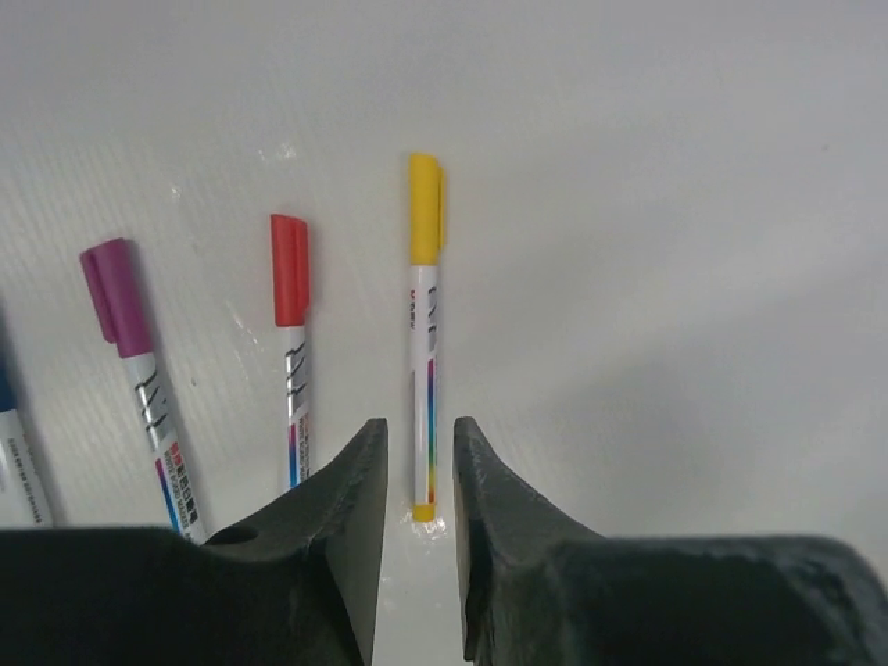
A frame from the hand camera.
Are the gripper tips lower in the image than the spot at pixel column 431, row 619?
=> no
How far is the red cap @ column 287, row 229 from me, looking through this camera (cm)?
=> 19 centimetres
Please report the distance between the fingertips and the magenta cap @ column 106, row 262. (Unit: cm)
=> 13 centimetres
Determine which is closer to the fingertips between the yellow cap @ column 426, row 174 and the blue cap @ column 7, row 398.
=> the yellow cap
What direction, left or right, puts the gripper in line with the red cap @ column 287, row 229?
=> left
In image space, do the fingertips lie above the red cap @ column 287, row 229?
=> no
